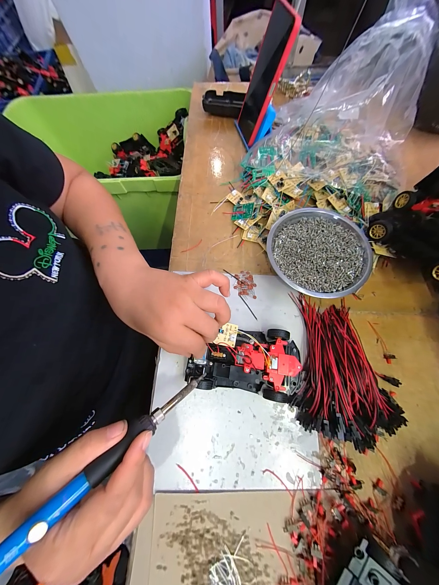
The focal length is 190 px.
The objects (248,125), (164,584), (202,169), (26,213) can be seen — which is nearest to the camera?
(26,213)

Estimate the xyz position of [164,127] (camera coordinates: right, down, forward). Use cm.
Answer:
(-19.5, -58.1, 68.4)

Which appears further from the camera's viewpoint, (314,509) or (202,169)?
(202,169)

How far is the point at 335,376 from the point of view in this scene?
0.234 meters

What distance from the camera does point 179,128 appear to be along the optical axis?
26.10 inches

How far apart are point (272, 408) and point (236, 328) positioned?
0.113 m

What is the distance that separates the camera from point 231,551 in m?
0.204

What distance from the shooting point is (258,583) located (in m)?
0.197

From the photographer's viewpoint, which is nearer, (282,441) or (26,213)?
(26,213)

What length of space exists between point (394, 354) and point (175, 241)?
372mm

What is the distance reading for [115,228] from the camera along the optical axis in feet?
0.774

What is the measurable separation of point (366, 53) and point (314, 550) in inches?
25.64

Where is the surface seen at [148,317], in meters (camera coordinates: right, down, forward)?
(-0.065, 0.023, 0.178)

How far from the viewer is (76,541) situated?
12.5 centimetres

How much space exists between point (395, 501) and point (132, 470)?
0.941ft

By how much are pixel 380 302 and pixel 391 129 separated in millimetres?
343

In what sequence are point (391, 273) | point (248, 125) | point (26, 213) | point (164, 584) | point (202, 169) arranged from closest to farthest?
point (26, 213), point (164, 584), point (391, 273), point (202, 169), point (248, 125)

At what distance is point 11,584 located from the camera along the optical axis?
64.5 cm

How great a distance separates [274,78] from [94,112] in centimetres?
67.1

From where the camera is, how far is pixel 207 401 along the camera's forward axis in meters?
0.254

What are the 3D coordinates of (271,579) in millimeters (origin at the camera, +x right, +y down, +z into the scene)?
(53, 291, 197)

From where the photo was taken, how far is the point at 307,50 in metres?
0.486

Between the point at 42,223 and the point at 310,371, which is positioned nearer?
the point at 42,223
